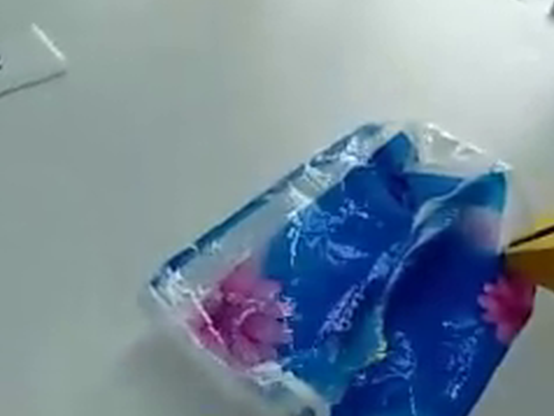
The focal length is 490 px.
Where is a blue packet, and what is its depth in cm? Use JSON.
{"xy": [352, 296], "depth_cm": 14.6}
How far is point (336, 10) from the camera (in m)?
0.40
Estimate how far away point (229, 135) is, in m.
0.24
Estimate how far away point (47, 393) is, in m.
0.13
